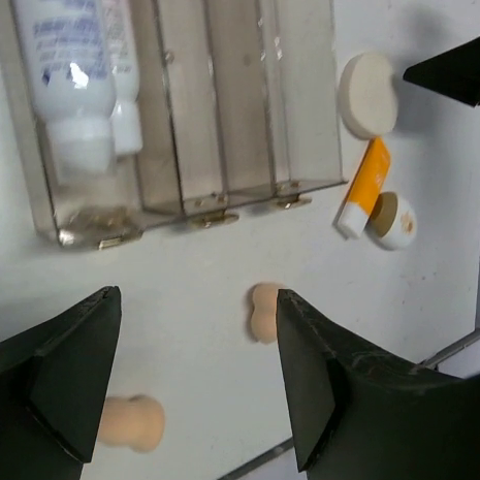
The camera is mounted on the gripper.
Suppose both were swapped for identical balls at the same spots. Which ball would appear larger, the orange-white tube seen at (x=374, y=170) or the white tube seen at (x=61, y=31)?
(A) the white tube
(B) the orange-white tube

A

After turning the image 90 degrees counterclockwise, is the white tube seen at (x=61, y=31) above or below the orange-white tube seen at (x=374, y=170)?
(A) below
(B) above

A

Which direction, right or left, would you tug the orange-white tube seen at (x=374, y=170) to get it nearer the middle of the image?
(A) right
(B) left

B

